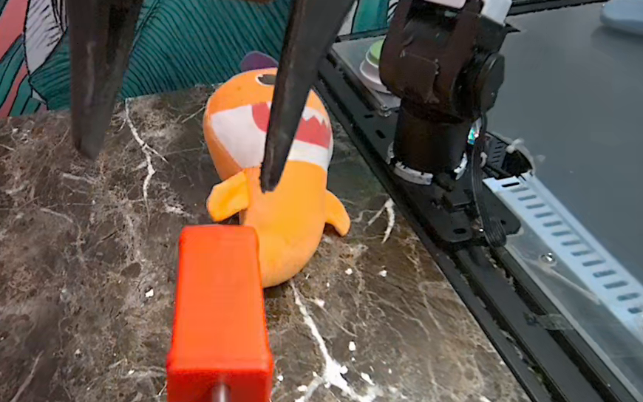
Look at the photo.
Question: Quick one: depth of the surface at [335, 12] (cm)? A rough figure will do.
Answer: Around 14 centimetres

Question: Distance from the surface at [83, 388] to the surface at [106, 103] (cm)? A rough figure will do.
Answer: Around 25 centimetres

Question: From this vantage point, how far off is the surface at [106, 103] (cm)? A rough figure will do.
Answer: Around 13 centimetres

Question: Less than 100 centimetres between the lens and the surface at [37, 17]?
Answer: Yep

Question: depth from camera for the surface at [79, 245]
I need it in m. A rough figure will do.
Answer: Around 0.41 metres

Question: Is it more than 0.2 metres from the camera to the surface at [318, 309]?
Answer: Yep

